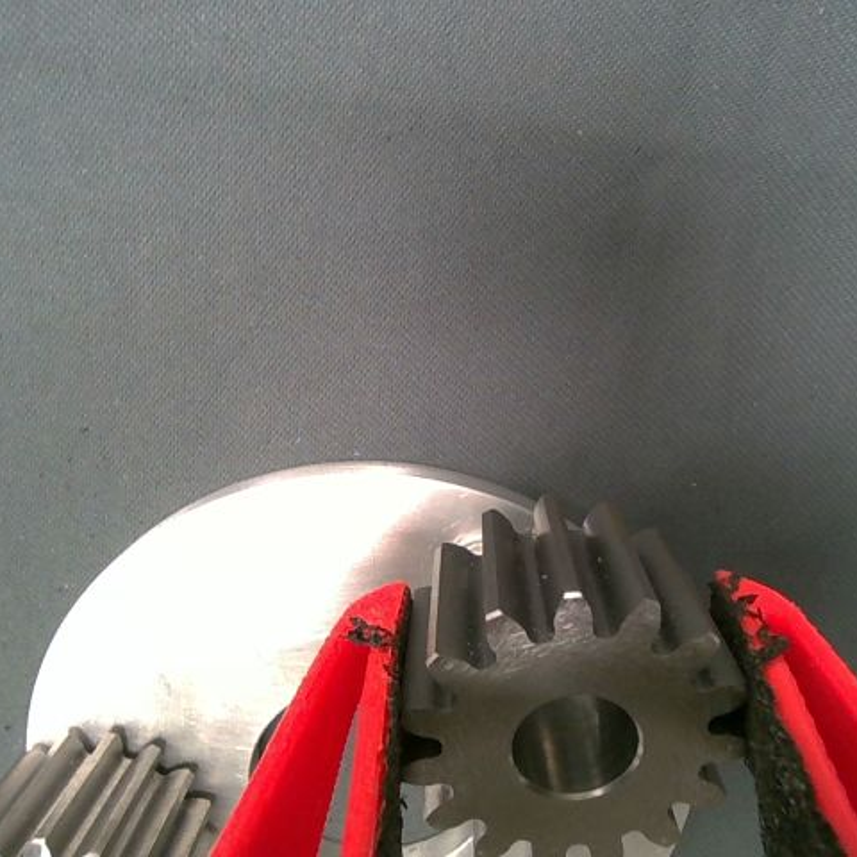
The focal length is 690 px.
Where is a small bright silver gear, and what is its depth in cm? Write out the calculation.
Location: (574, 673)
Opposite edges: (406, 676), (740, 676)
Size in pixels = 740 - 406 = 334 px
True size ≈ 3.9 cm
Depth = focal length * true size / size in pixels = 690 * 3.9 / 334 = 8.1 cm
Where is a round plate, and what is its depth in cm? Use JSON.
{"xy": [188, 643], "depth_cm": 13.5}
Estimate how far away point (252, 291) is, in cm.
12.6
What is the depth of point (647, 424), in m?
0.137
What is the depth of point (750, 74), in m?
0.122
